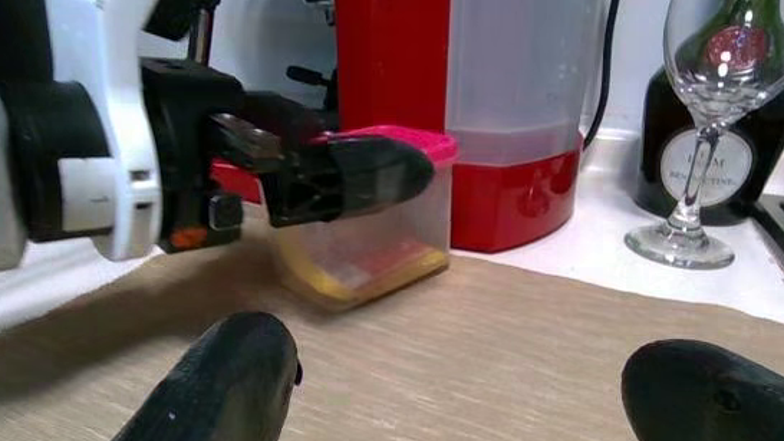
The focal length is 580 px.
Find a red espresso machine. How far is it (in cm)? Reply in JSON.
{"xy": [481, 55], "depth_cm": 30.8}
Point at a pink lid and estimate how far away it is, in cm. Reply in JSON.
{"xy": [440, 147], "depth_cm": 27.8}
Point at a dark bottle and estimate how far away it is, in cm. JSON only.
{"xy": [750, 148], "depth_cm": 38.5}
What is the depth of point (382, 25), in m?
0.309
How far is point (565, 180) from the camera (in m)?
0.377
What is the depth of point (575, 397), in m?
0.224
